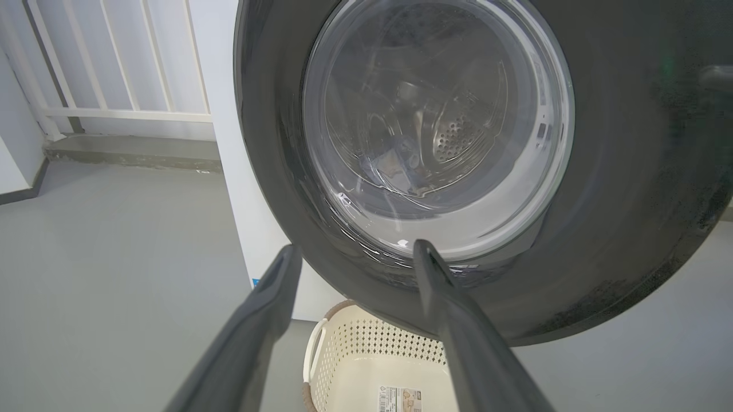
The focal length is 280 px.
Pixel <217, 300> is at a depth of 651 millimetres.
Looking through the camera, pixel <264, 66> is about 317 millimetres away.
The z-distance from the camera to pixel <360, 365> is 528 millimetres.
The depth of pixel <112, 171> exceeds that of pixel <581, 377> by 670 millimetres.
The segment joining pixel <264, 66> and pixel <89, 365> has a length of 649 millimetres.
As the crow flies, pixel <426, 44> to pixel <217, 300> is 681 millimetres.
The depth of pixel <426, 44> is 334 millimetres.
